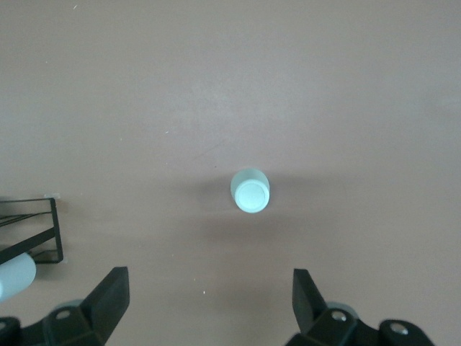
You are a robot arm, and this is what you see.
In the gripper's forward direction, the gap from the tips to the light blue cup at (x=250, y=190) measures 28.9 centimetres.
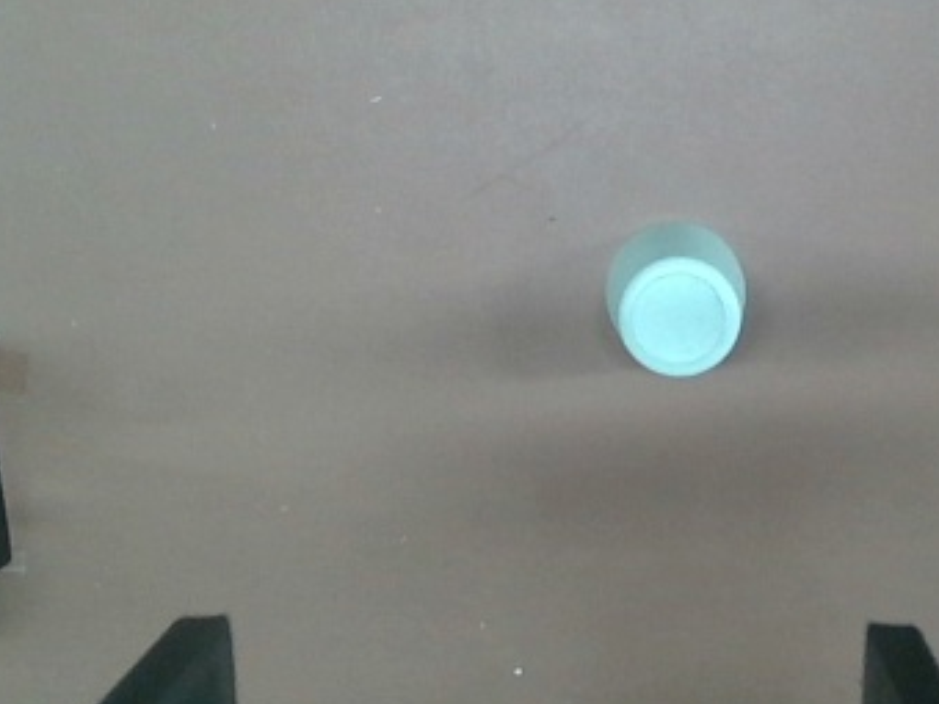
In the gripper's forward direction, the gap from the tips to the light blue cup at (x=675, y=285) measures 33.2 centimetres.
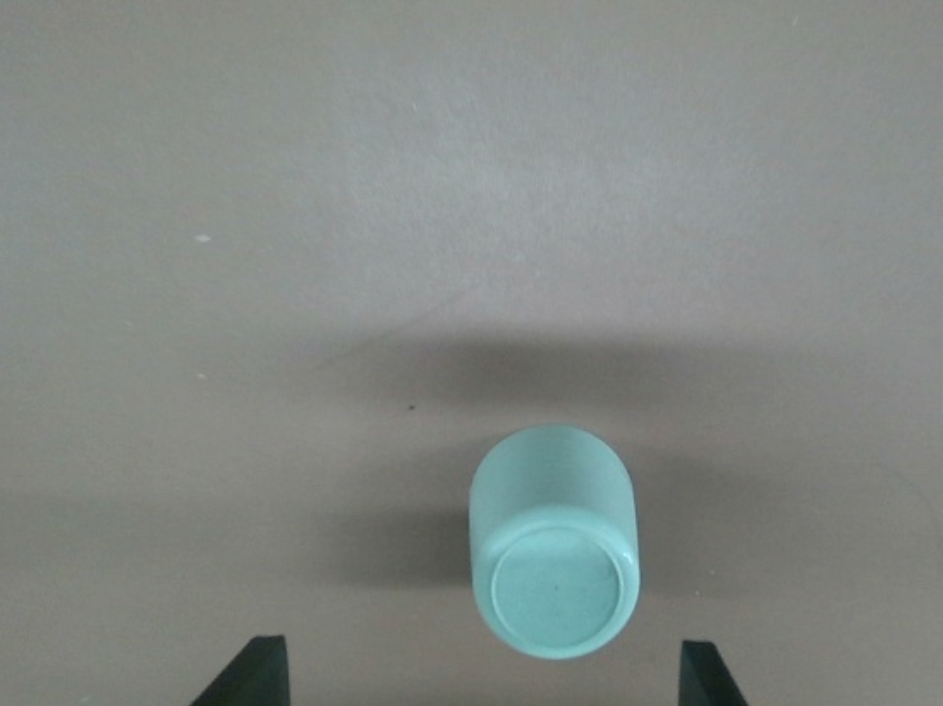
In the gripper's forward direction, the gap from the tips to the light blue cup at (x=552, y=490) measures 7.6 centimetres.
